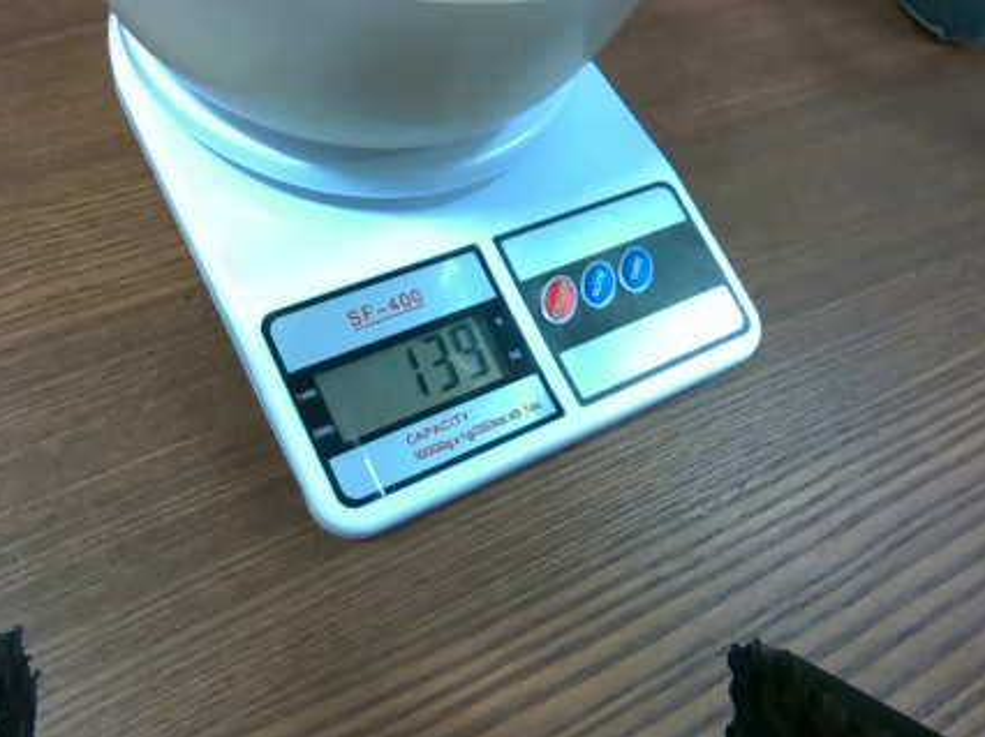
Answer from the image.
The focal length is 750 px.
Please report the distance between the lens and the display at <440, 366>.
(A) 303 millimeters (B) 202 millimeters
(B) 202 millimeters
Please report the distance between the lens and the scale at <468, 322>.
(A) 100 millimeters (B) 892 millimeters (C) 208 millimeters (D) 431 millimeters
(C) 208 millimeters
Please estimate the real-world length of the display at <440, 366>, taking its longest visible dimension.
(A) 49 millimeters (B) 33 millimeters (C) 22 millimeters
(A) 49 millimeters
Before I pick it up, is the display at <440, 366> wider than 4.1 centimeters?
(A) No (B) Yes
(A) No
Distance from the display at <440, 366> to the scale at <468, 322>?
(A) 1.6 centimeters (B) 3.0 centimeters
(A) 1.6 centimeters
